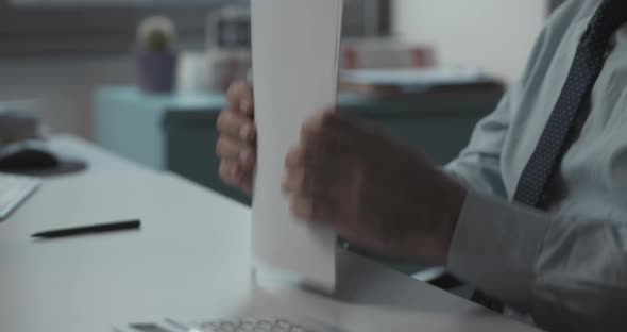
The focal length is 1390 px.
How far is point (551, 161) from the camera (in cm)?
170.1
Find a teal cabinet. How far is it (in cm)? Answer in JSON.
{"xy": [199, 113], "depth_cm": 257.1}
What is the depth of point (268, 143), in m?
1.523
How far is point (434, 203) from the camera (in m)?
1.474
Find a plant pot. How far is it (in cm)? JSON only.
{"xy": [156, 71], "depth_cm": 273.3}
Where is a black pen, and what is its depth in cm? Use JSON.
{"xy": [90, 230], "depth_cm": 171.0}
